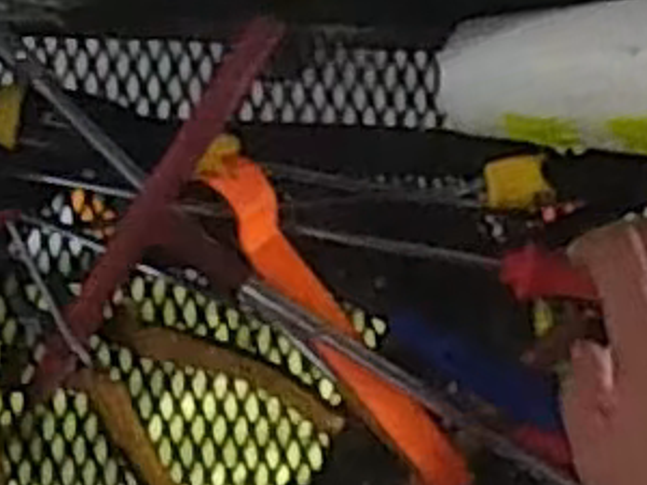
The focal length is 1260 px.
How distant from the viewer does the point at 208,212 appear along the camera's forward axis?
544 mm

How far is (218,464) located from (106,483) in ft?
0.17

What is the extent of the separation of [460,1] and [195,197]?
0.497ft

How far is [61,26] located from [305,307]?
6.72 inches

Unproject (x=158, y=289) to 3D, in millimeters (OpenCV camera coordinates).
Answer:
(-76, 22, 572)

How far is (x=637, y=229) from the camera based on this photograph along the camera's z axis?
0.49 metres

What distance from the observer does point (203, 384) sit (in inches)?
22.34

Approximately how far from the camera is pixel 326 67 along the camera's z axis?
60.1 centimetres

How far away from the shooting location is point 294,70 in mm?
597

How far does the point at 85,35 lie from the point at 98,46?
0.039 ft

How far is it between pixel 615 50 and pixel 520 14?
0.210ft

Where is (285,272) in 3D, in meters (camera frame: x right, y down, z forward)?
(-0.017, 0.013, 0.548)

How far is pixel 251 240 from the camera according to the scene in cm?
54.3

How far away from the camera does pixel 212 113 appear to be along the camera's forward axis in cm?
53.2

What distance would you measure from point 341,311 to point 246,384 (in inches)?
2.22

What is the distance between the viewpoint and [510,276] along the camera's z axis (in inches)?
22.17

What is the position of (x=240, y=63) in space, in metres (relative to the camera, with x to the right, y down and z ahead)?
(-0.035, -0.075, 0.529)

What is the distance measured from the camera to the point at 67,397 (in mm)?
564
